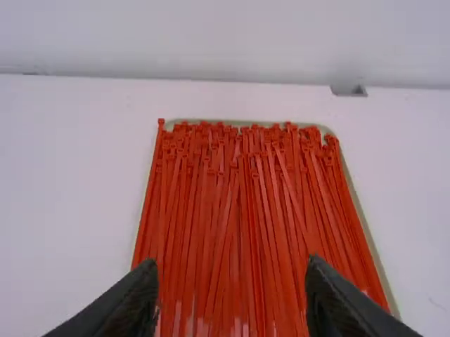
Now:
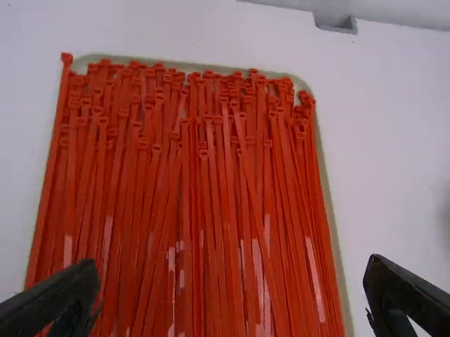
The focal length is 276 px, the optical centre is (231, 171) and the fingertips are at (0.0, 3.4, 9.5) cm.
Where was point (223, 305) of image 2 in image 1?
[276, 278]
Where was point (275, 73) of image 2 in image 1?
[305, 123]
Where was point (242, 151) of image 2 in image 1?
[284, 174]
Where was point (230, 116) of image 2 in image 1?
[273, 152]
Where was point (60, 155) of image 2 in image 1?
[156, 178]
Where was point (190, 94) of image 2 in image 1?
[243, 139]
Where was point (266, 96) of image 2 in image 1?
[299, 139]
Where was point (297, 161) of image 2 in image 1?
[328, 181]
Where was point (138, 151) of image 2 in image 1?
[208, 175]
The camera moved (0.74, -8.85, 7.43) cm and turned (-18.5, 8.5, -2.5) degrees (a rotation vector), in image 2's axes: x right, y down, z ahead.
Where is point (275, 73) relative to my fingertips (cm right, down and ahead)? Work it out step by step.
Match in image 1: (305, 123)
Lens distortion: small
Without the rotation = (305, 123) rotated by (18.5, -8.5, 2.5) degrees = (272, 28)
Shift in y = 28 - 73 = -45 px
Pixels from centre = 28 - 171 = -143 px
Depth = (focal length * move down - pixels from centre * move ahead) / shift = (276 * (-8.85) - (-143) * 7.43) / (-45) = (-2442.6 - (-1062.49)) / (-45) = -1380.11 / (-45) = 30.7 cm
Right of the camera = (x - centre x) * depth / focal length = (275 - 231) * 30.7 / 276 = 4.9 cm
Down from the camera = (y - centre y) * depth / focal length = (73 - 171) * 30.7 / 276 = -10.9 cm
Offset = (right, down, depth) - fingertips = (4.9, -10.9, 30.7) - (0.0, 3.4, 9.5) = (4.9, -14.3, 21.2) cm
Between the fingers? no
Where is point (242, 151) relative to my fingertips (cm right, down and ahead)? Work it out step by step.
Match in image 1: (284, 174)
Lens distortion: small
Without the rotation = (284, 174) rotated by (18.5, -8.5, 2.5) degrees = (245, 84)
Shift in y = 84 - 151 = -67 px
Pixels from centre = 84 - 171 = -87 px
Depth = (focal length * move down - pixels from centre * move ahead) / shift = (276 * (-8.85) - (-87) * 7.43) / (-67) = (-2442.6 - (-646.41)) / (-67) = -1796.19 / (-67) = 26.8 cm
Right of the camera = (x - centre x) * depth / focal length = (242 - 231) * 26.8 / 276 = 1.1 cm
Down from the camera = (y - centre y) * depth / focal length = (151 - 171) * 26.8 / 276 = -1.9 cm
Offset = (right, down, depth) - fingertips = (1.1, -1.9, 26.8) - (0.0, 3.4, 9.5) = (1.1, -5.3, 17.3) cm
Between the fingers? no
